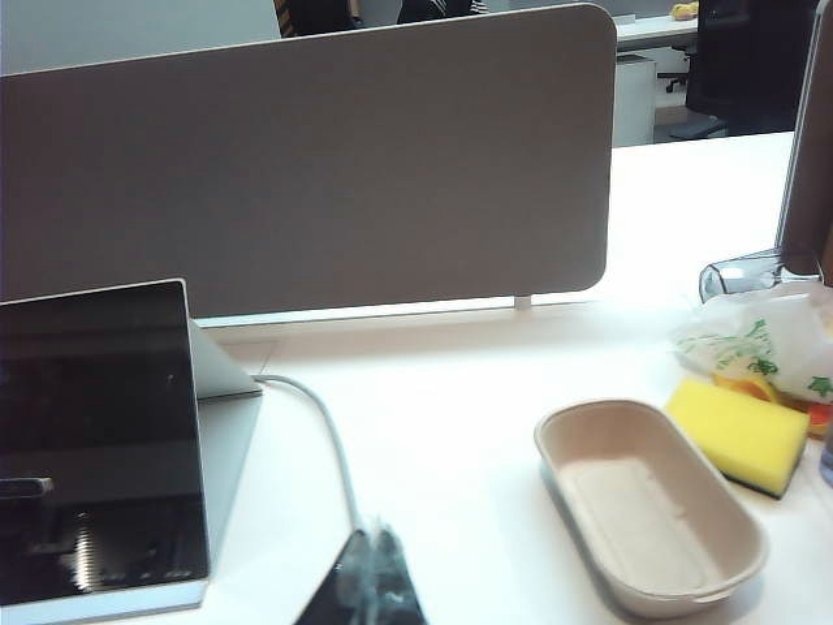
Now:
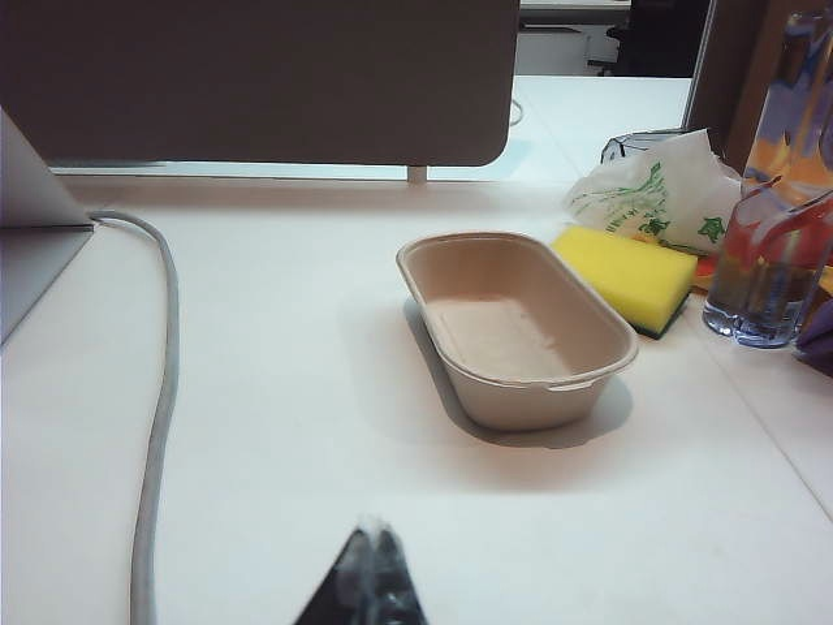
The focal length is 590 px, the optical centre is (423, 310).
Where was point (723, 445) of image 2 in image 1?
out of view
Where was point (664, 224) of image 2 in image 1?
[772, 368]
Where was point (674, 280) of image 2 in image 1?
[790, 444]
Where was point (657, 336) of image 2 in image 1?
[778, 496]
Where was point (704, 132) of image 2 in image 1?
[805, 292]
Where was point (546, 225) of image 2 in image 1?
[654, 354]
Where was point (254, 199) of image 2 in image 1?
[384, 343]
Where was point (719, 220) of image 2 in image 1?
[827, 380]
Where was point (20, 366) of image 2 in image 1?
[243, 553]
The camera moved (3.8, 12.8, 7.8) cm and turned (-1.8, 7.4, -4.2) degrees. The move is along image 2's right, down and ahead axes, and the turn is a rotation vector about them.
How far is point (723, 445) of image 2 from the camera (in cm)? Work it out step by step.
In image 1: out of view, so can't triangulate
Depth by eye ≈ 31.9 cm
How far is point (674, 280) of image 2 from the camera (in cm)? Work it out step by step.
In image 1: (790, 444)
Lens distortion: small
With the camera's turn undone = (790, 444) rotated by (1.8, -7.4, 4.2) degrees = (681, 438)
Parallax in y = 438 - 280 = 158 px
Pixels from centre = 438 - 310 = 128 px
Depth = (focal length · move down - pixels from centre · move ahead) / parallax = (590 · 12.8 - 128 · 7.8) / 158 = (7552 - 998.4) / 158 = 6553.6 / 158 = 41.5 cm
